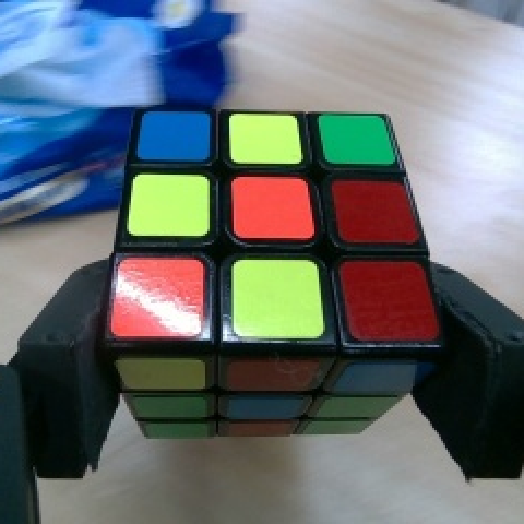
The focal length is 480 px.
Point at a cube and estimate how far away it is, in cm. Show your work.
Position in the image: (269, 219)
Edges: (112, 272), (426, 272)
Apparent size = 426 − 112 = 314 px
True size ≈ 5.2 cm
Depth = focal length × true size / apparent size = 480 × 5.2 / 314 = 7.9 cm
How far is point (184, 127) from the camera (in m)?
0.10
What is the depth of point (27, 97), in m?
0.20
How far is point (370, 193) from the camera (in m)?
0.09
